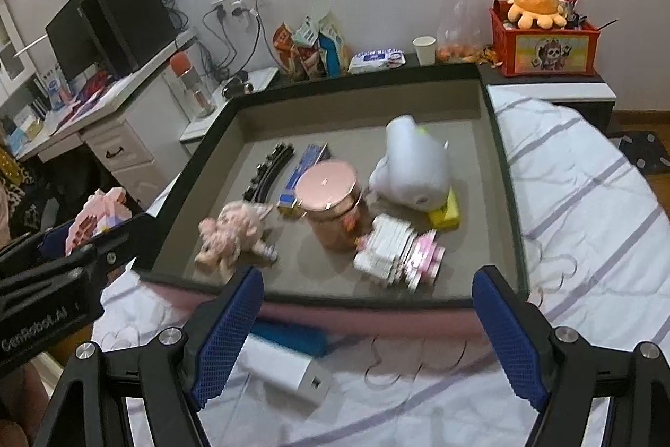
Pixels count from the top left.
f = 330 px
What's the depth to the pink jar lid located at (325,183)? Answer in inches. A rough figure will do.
About 9 inches.
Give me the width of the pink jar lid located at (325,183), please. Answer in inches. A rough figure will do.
About 2 inches.
